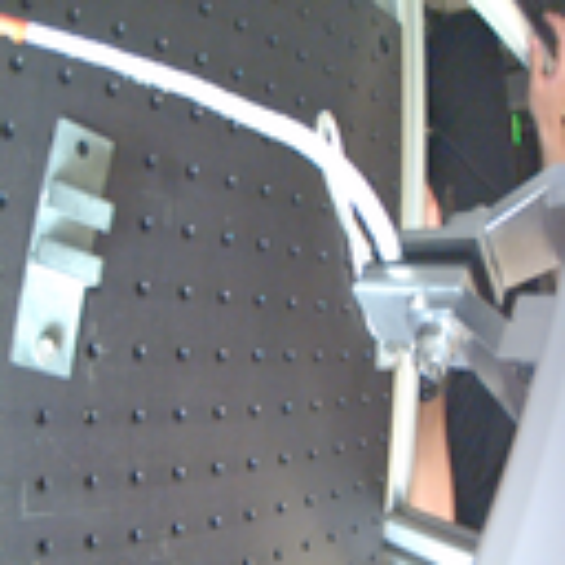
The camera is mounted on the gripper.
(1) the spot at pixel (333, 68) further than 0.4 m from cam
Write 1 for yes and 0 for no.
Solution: 0
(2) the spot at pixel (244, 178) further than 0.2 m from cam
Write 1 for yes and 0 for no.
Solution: 1
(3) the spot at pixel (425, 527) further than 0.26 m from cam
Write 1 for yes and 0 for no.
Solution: 1
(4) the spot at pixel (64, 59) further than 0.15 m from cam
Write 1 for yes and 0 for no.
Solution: 1
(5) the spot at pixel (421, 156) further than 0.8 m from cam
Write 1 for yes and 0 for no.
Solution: 0
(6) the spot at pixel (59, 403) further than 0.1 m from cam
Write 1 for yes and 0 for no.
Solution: 1
